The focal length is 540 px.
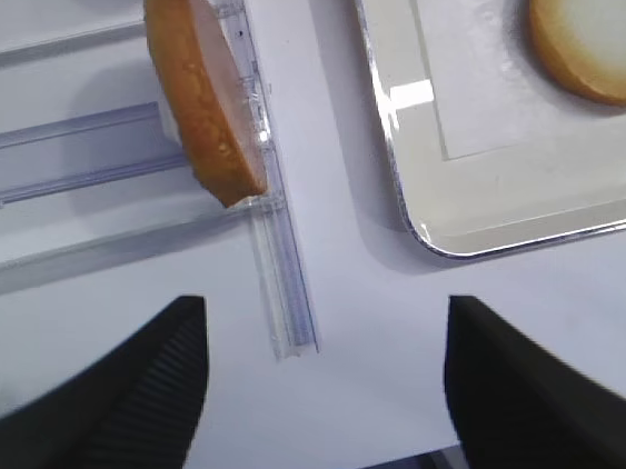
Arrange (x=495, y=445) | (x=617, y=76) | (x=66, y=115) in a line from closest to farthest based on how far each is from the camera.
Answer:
1. (x=495, y=445)
2. (x=617, y=76)
3. (x=66, y=115)

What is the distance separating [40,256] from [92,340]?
52 mm

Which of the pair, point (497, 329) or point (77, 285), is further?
point (77, 285)

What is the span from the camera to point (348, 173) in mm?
290

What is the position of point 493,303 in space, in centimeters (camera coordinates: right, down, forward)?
(9.6, 3.7, 29.2)

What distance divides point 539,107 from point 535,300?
10.3cm

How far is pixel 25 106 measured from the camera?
11.39 inches

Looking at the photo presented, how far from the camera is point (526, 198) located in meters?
0.287

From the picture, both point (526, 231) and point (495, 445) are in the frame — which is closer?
point (495, 445)

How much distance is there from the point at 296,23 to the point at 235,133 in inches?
4.65

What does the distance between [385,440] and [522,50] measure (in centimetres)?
21.9

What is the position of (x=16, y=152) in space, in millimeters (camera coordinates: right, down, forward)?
(-156, -43, 290)

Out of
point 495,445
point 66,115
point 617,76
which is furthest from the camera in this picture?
point 66,115

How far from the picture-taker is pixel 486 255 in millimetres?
274

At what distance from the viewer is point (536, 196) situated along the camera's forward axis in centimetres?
28.7

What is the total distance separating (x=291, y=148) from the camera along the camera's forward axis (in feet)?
0.951

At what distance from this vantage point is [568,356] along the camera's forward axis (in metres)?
0.292

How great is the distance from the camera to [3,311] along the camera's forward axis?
294 millimetres

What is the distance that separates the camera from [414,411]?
0.964 ft

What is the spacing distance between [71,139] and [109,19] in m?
0.066

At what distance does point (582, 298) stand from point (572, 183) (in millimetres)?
61

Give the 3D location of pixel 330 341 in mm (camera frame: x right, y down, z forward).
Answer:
(10, 57, 293)
